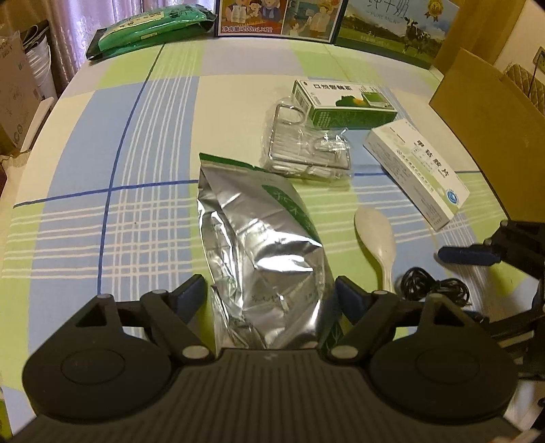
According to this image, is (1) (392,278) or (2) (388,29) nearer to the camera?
(1) (392,278)

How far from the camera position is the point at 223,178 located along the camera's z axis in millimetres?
152

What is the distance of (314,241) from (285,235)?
0.052 feet

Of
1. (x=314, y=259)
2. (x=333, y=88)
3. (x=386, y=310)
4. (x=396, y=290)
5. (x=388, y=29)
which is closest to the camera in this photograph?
(x=386, y=310)

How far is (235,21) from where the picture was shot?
0.330m

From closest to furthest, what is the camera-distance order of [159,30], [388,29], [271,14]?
1. [159,30]
2. [271,14]
3. [388,29]

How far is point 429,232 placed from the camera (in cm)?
21.4

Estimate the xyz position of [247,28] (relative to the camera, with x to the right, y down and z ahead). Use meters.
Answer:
(-0.042, -0.325, 0.345)

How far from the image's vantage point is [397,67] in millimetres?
405

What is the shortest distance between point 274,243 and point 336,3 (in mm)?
450

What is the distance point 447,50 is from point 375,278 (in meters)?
0.827

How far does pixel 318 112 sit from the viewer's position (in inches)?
9.12

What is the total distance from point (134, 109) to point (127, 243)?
164mm

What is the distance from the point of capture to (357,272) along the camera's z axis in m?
0.184

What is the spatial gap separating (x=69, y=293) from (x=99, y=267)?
0.034 meters

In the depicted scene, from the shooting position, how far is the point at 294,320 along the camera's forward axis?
116 mm

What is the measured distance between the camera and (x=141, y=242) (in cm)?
17.0

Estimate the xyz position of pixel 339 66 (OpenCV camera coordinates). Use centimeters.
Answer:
(11.1, -24.7, 35.0)

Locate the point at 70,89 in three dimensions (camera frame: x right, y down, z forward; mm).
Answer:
(-292, -187, 246)

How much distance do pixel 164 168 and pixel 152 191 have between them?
0.085ft

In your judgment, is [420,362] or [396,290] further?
[396,290]

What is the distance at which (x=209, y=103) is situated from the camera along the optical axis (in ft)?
0.834

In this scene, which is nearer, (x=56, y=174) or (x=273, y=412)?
(x=273, y=412)
